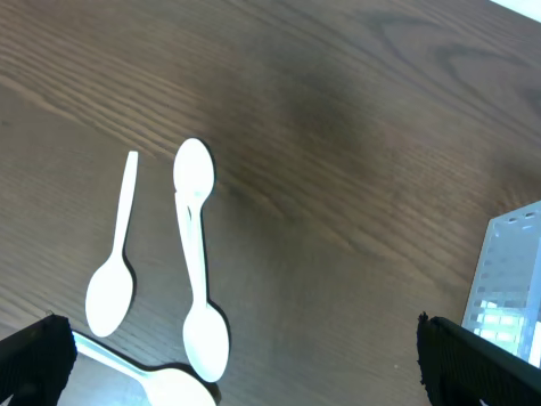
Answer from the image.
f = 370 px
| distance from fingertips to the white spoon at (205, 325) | 24.2 centimeters |
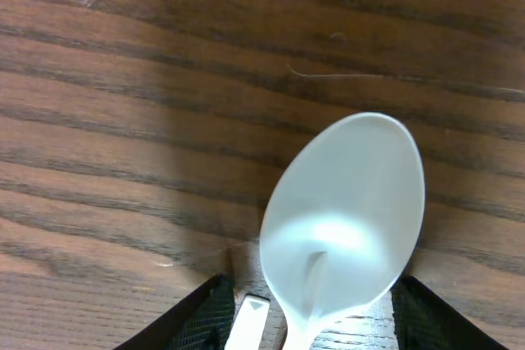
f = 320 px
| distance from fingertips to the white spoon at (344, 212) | 3.0 centimeters |
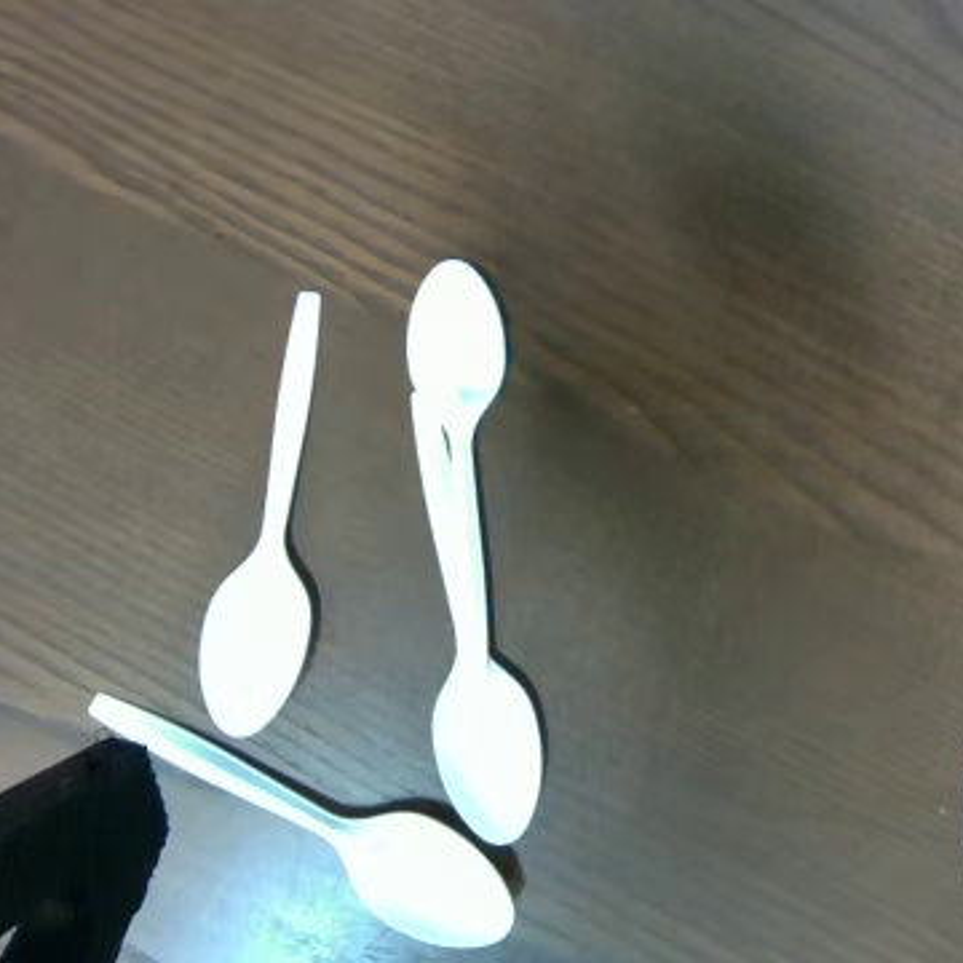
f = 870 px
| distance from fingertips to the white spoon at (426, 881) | 24.2 centimeters |
